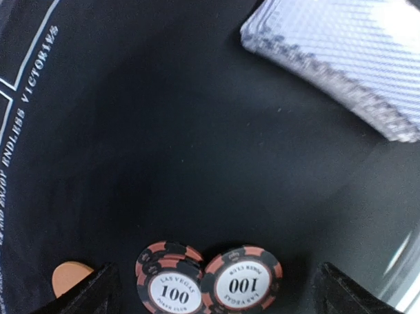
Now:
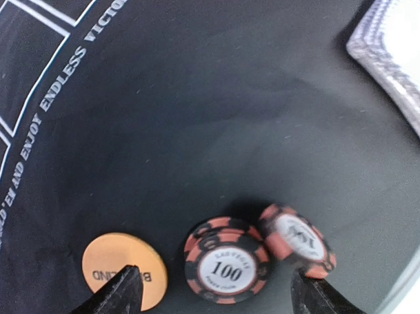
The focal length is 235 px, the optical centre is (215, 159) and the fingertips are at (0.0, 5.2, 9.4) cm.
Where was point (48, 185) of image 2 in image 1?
[20, 225]
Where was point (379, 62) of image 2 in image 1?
[272, 49]
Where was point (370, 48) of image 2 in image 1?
[255, 36]
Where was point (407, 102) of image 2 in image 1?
[330, 87]
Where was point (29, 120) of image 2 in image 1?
out of view
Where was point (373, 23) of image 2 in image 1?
[264, 8]
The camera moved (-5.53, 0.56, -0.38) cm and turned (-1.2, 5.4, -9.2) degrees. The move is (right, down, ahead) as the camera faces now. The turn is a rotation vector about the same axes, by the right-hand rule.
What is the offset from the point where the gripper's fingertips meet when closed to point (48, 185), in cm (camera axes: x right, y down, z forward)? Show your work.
Match in image 1: (20, 225)
Lens distortion: too large to triangulate
Depth by eye ≈ 10.9 cm
Right of the camera ≈ -9.4 cm
Down from the camera ≈ 1.5 cm
From the fingertips = (right, down, depth) - fingertips = (-9.4, 1.5, 10.9) - (0.0, 5.2, 9.4) = (-9.4, -3.7, 1.5) cm
Between the fingers? no
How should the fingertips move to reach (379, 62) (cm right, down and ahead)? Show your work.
Match in image 1: (272, 49)
Lens distortion: too large to triangulate
Depth by eye ≈ 8.4 cm
Right of the camera ≈ 7.6 cm
Down from the camera ≈ -4.5 cm
From the fingertips = (right, down, depth) - fingertips = (7.6, -4.5, 8.4) - (0.0, 5.2, 9.4) = (7.6, -9.7, -1.0) cm
Between the fingers? no
